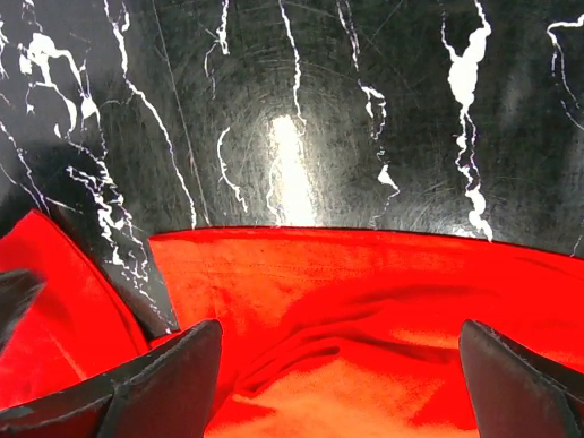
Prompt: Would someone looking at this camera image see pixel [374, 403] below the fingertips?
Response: yes

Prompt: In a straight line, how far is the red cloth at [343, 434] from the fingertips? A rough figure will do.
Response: 0.11 m

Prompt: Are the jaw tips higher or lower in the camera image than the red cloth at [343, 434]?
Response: higher

